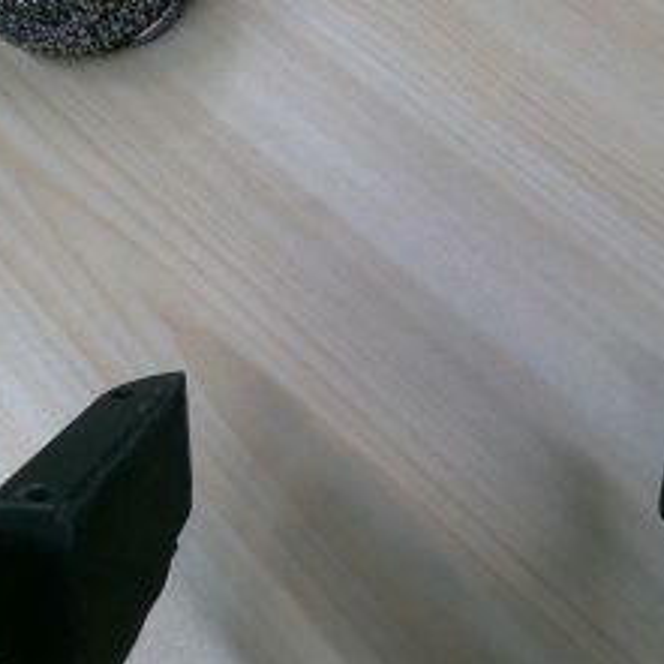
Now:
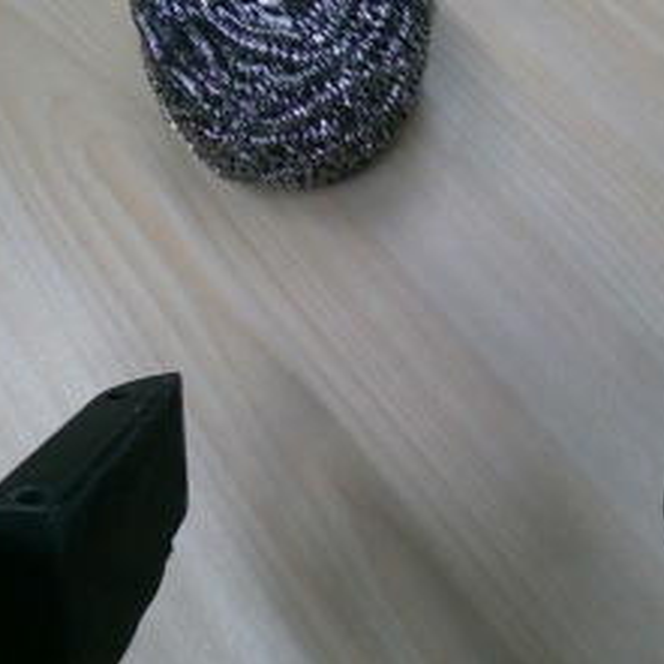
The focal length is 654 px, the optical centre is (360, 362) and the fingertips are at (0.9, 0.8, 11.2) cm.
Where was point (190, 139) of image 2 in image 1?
out of view
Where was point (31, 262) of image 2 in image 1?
out of view
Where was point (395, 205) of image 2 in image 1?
[201, 61]
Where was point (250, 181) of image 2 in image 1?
[51, 50]
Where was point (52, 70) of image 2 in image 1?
out of view
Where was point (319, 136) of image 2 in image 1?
out of view
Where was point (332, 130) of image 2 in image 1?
out of view
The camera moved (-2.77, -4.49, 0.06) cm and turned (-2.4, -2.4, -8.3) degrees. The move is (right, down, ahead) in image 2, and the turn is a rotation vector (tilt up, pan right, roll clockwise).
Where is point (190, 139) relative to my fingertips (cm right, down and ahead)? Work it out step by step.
In image 1: out of view, so can't triangulate
Depth: about 13.0 cm
Right of the camera = (x - centre x) * depth / focal length = (190 - 360) * 13.0 / 654 = -3.4 cm
Down from the camera = (y - centre y) * depth / focal length = (139 - 362) * 13.0 / 654 = -4.4 cm
Offset = (right, down, depth) - fingertips = (-3.4, -4.4, 13.0) - (0.9, 0.8, 11.2) = (-4.3, -5.2, 1.8) cm
Between the fingers? no
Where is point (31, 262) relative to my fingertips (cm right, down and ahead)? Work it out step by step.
In image 1: out of view, so can't triangulate
Depth: about 14.7 cm
Right of the camera = (x - centre x) * depth / focal length = (31 - 360) * 14.7 / 654 = -7.4 cm
Down from the camera = (y - centre y) * depth / focal length = (262 - 362) * 14.7 / 654 = -2.2 cm
Offset = (right, down, depth) - fingertips = (-7.4, -2.2, 14.7) - (0.9, 0.8, 11.2) = (-8.3, -3.0, 3.5) cm
Between the fingers? no
